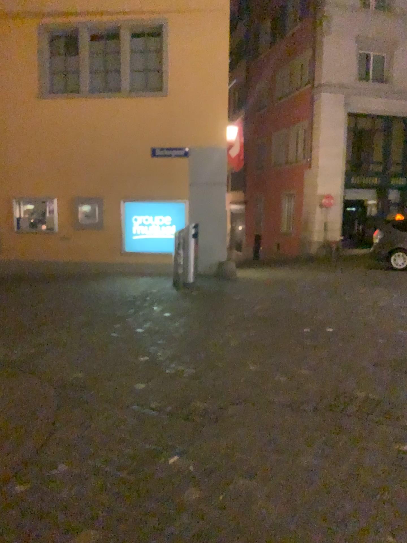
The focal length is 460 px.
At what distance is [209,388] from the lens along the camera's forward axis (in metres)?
3.81

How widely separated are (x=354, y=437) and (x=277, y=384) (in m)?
1.01

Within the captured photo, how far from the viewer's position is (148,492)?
2402 millimetres

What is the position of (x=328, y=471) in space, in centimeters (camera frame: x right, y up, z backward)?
(71, -116, -257)

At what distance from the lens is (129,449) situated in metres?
2.84

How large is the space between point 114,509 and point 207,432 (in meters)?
0.91

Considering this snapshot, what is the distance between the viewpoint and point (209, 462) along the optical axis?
268cm

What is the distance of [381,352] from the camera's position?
4652 mm

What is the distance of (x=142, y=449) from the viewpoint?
2.83 meters

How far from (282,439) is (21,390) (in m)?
2.19

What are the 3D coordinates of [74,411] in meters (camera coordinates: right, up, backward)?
(-0.95, -1.08, -3.38)

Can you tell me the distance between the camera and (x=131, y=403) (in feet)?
11.5

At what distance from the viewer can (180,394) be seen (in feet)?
12.1

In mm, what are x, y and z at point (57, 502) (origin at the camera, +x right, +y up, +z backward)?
(-747, -1217, -2342)

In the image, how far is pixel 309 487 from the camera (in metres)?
2.42
